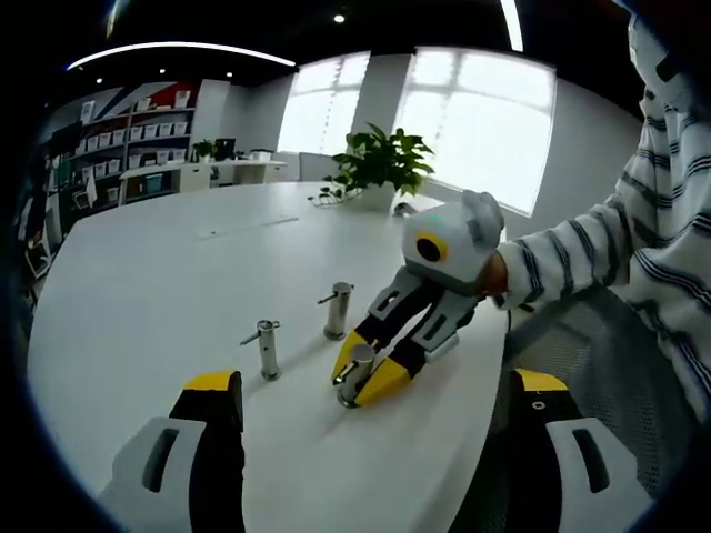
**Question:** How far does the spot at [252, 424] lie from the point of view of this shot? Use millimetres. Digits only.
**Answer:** 143

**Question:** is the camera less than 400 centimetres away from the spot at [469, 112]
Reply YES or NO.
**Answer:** YES

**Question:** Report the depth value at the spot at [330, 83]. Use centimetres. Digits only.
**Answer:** 286.7

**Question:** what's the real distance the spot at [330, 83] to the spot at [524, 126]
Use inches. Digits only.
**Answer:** 116.2

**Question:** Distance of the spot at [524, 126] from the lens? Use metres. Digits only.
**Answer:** 1.707

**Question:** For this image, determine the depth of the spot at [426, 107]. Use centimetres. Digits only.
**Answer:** 221.0

